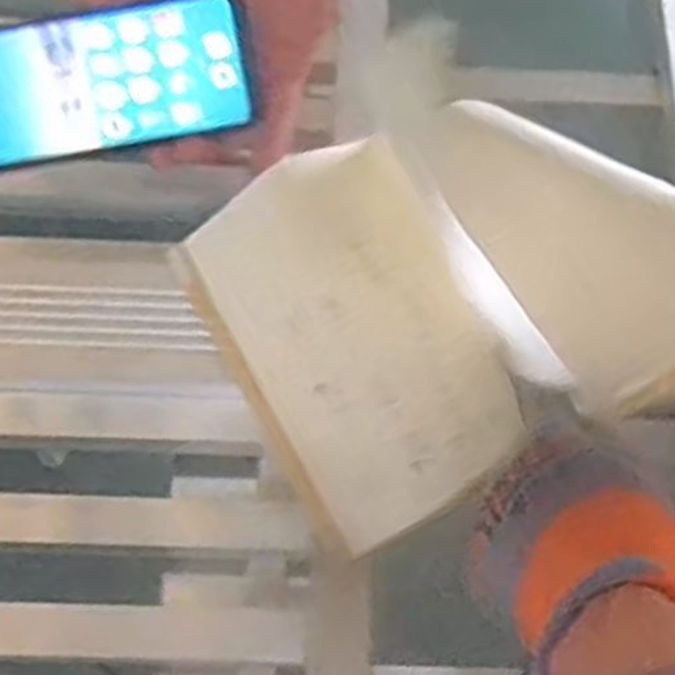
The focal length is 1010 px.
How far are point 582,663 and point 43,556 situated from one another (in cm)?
30.4

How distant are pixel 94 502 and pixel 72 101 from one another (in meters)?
0.214

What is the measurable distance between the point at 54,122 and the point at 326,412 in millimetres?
213

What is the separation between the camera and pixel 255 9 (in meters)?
0.529

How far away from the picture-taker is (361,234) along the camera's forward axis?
19.81 inches

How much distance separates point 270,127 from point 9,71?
138 mm

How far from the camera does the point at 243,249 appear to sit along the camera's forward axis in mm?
506

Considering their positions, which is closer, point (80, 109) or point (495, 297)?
point (495, 297)

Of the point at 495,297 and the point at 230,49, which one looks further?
the point at 230,49

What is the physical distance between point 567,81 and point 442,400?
0.869 feet

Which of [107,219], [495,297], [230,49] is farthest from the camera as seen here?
[107,219]

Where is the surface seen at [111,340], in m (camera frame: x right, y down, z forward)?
(-0.121, 0.002, 0.551)

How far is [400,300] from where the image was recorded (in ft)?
1.639

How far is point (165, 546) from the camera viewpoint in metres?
0.546

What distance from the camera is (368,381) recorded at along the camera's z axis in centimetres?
49.4

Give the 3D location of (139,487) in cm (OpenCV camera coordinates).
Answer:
(-10.7, 8.1, 55.8)

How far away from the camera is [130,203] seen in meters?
0.603

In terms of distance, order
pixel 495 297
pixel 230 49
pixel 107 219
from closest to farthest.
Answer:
1. pixel 495 297
2. pixel 230 49
3. pixel 107 219

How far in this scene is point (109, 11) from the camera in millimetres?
532

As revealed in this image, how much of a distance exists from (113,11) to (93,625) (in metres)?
0.318

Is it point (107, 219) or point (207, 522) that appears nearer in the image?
point (207, 522)

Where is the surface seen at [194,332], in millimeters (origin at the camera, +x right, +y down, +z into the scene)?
(-76, -3, 542)

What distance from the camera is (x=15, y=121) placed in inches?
21.27
